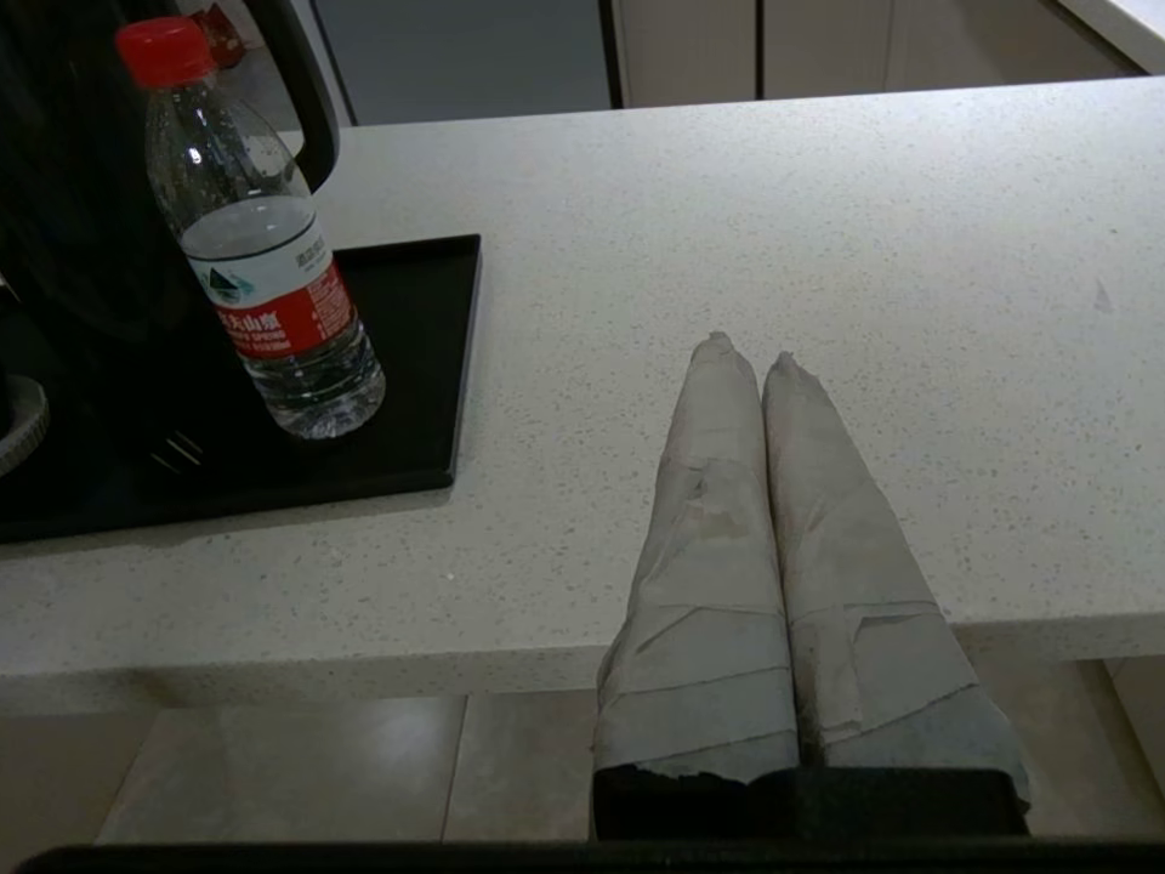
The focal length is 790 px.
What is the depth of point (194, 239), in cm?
36.4
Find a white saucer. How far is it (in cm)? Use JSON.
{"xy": [27, 426], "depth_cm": 44.1}
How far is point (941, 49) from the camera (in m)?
1.642
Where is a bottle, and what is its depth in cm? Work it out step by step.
Location: (232, 192)
Edges: (185, 255), (310, 192)
Apparent span = sqrt((310 - 185)**2 + (255 - 192)**2) = 140 px
Physical span ~ 6.4 cm
Distance from the camera = focal length * physical span / apparent span = 790 * 6.4 / 140 = 36.1 cm
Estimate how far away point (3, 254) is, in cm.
38.9
